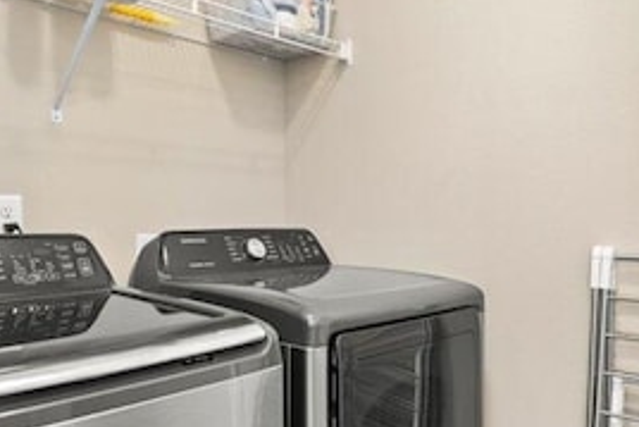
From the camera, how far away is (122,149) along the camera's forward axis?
1841mm

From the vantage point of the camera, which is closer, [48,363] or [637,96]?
[48,363]

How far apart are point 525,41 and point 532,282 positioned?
2.12 feet

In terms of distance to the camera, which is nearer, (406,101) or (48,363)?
(48,363)

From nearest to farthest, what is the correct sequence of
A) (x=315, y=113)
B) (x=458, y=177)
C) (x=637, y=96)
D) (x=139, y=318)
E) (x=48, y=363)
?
(x=48, y=363) < (x=139, y=318) < (x=637, y=96) < (x=458, y=177) < (x=315, y=113)

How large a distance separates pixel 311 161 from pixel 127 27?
763 mm

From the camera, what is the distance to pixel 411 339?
1496mm

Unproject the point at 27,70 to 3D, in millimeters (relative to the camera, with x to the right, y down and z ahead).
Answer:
(-751, -367, 1636)

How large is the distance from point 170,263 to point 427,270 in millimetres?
788

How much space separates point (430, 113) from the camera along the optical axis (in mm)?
1991

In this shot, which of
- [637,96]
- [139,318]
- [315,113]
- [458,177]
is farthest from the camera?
[315,113]

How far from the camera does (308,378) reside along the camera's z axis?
1.24 m

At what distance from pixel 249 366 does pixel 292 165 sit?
1309mm

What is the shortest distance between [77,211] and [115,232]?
0.42 feet

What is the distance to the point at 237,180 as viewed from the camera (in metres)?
2.18

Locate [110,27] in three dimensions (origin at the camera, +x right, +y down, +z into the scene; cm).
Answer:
(-59, -52, 181)

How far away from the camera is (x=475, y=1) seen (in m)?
1.90

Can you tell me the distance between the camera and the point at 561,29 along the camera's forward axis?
174cm

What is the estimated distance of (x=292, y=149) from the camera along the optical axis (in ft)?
7.69

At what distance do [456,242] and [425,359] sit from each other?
485mm

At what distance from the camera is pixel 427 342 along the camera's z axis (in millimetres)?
1547

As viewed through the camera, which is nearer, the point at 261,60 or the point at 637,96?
the point at 637,96

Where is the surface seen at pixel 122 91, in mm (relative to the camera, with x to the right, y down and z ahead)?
(-568, -349, 1848)
